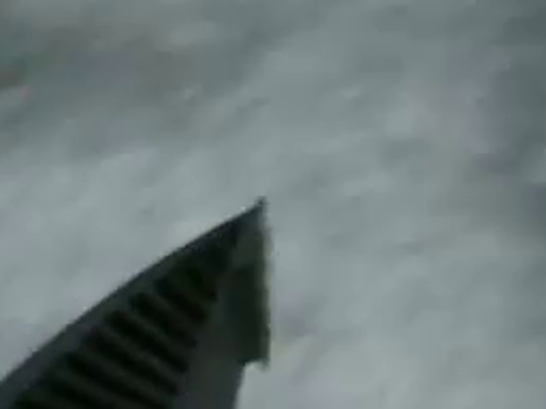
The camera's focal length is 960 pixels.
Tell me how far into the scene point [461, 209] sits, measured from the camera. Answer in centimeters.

Roughly 19.3 cm.

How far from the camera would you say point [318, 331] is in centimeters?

Roughly 19.6 cm.

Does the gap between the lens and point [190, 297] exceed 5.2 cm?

Yep.

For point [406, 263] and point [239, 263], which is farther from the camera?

Point [406, 263].

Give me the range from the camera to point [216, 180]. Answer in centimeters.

Roughly 19.0 cm.

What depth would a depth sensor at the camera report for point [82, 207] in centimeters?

Roughly 19.0 cm.

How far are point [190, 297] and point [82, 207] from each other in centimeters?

Roughly 8.2 cm.

